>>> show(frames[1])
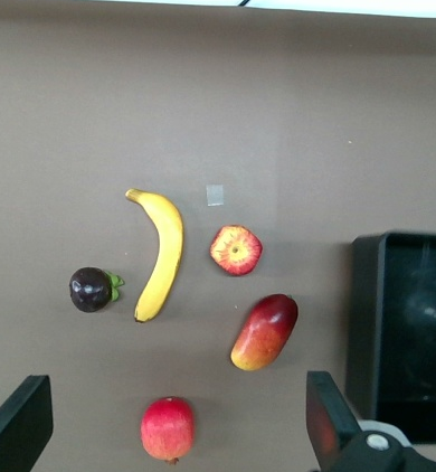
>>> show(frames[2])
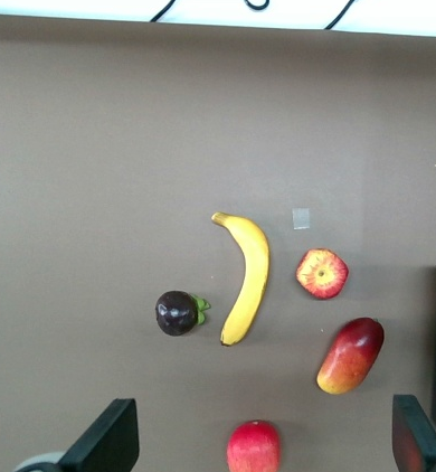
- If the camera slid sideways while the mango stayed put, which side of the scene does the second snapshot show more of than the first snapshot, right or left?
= left
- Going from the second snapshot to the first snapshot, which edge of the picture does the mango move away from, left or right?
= right
